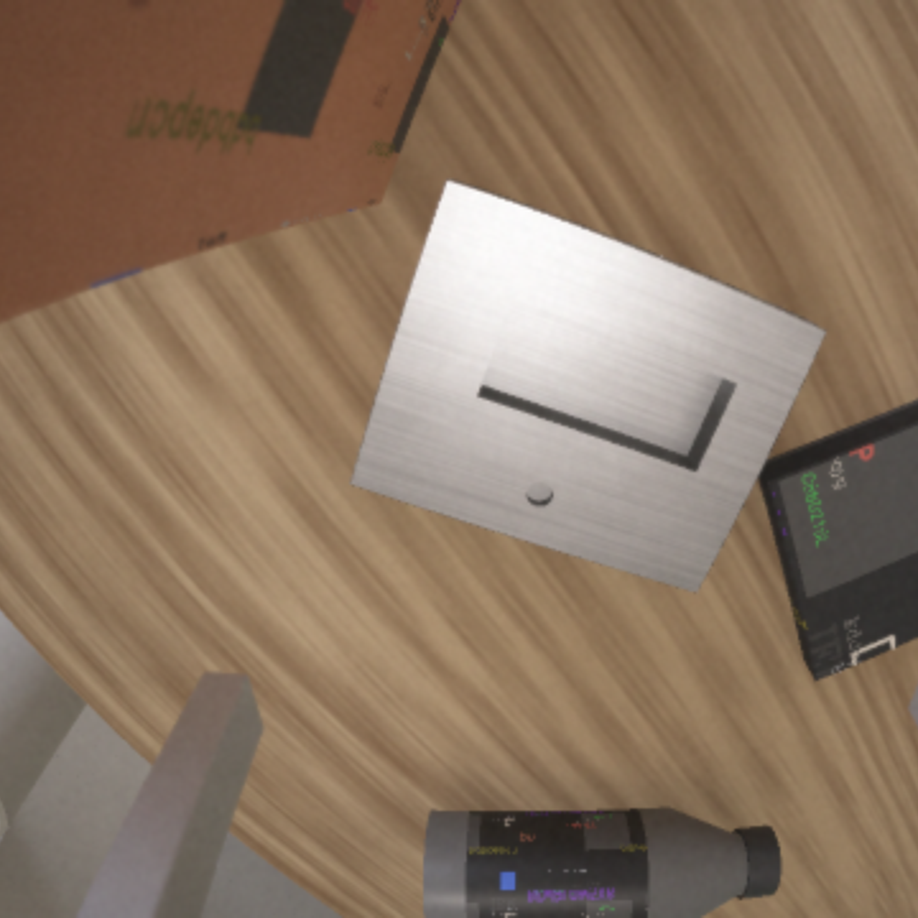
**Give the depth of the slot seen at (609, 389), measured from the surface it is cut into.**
1.2 cm

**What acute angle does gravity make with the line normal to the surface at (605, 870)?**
58 deg

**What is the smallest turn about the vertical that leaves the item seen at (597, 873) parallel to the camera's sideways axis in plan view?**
1 deg

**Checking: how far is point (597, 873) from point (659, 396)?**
16.6 cm

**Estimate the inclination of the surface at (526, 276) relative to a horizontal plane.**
0 deg

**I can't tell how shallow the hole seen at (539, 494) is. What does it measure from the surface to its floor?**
0.4 cm

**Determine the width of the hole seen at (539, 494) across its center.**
0.7 cm

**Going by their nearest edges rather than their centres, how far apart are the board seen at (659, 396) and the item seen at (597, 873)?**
9.9 cm

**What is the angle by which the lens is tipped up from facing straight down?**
23 deg

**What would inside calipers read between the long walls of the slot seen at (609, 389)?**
2.7 cm

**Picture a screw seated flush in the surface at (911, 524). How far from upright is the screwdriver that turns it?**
0 deg

